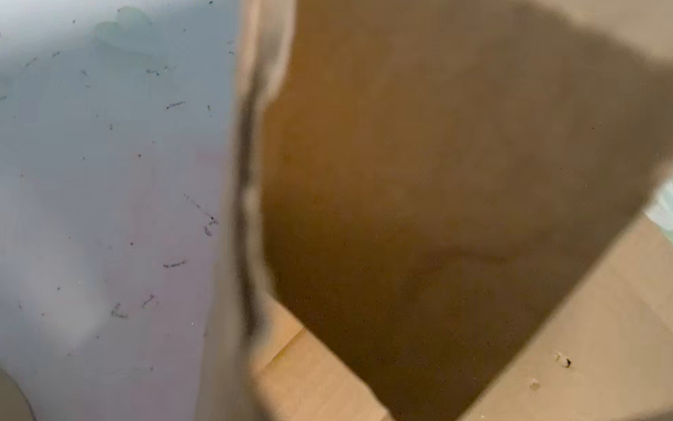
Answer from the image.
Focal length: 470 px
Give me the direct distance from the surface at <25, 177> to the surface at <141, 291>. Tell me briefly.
Approximately 6.6 cm.

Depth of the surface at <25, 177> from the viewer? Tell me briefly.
Close to 18.4 cm.

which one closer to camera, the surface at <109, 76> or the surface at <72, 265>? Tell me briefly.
The surface at <72, 265> is the nearer one.

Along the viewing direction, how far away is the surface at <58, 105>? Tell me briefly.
Looks like 20.8 cm.

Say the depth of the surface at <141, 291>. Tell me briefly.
That's 18.2 cm.

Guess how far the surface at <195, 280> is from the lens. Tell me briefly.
Maybe 19.5 cm.

